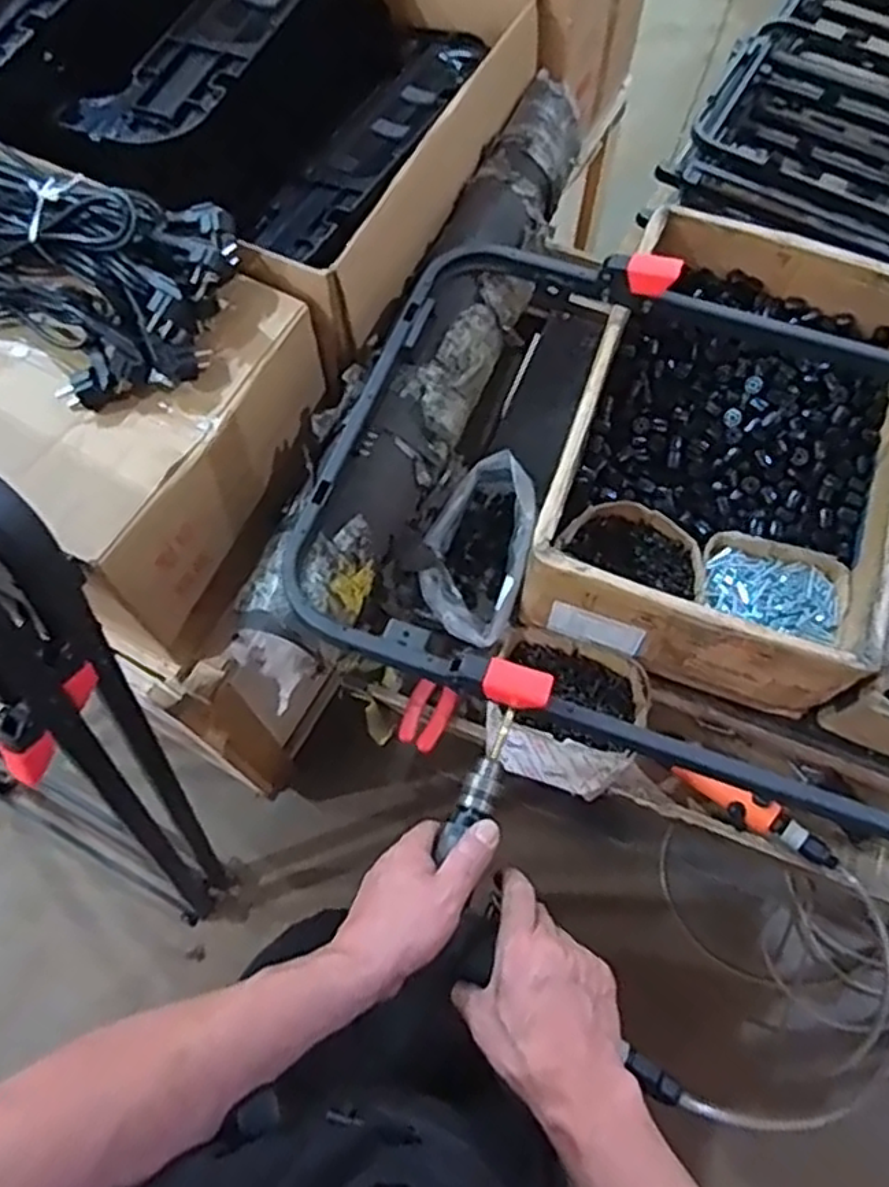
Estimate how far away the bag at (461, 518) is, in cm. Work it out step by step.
Opposite edges: (509, 450), (456, 639)
True span ≈ 22.7 cm
Span in the image = √((509 - 456)² + (639 - 450)²) = 196 px
Focal length ≈ 810 px
Distance = focal length · true span / span in the image = 810 · 22.7 / 196 = 93.8 cm
